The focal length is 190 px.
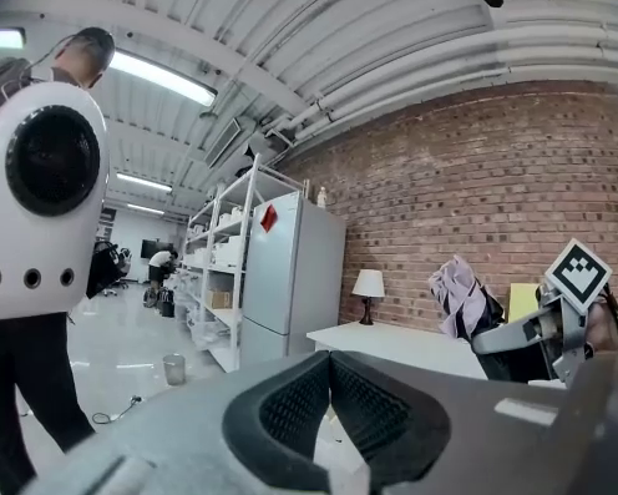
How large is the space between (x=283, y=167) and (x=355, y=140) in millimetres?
1127

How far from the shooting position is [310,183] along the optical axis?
1978mm

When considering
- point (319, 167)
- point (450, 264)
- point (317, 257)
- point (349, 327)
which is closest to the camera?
point (450, 264)

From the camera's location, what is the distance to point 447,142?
1.034m

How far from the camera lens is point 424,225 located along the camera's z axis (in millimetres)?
1090

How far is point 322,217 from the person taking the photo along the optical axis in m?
1.245

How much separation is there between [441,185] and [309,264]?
1019 mm

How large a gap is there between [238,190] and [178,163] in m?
2.363

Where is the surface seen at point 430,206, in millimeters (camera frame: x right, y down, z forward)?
(790, -283, 1079)

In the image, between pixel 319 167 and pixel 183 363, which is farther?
pixel 319 167

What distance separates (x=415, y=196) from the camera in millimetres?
1163

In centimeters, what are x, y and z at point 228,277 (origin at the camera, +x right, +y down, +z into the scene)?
(-106.4, 38.4, 239.1)

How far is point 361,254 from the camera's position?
4.551 feet

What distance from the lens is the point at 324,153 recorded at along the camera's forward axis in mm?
1918

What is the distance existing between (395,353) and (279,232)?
89.1 cm

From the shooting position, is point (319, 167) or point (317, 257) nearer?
point (317, 257)

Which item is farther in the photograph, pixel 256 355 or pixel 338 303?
pixel 338 303

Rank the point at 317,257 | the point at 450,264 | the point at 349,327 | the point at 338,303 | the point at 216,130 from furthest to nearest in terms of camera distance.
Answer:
the point at 216,130 → the point at 338,303 → the point at 317,257 → the point at 349,327 → the point at 450,264

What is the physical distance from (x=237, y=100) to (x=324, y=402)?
2.622 meters

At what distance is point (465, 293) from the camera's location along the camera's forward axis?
193 mm

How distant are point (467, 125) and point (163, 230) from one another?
263.96 inches

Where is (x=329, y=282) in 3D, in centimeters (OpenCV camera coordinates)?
(14.1, 24.3, 128.3)

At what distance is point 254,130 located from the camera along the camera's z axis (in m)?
2.067
